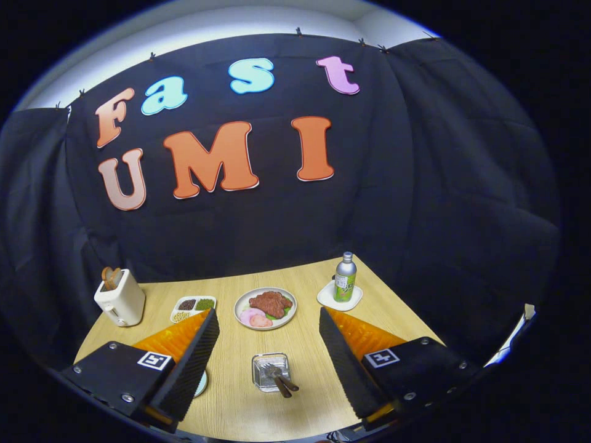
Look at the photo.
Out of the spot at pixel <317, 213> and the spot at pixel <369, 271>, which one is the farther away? spot at pixel <317, 213>
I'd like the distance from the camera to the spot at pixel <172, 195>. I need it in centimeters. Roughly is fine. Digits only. 71
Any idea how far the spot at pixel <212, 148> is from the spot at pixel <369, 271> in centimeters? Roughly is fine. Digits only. 82
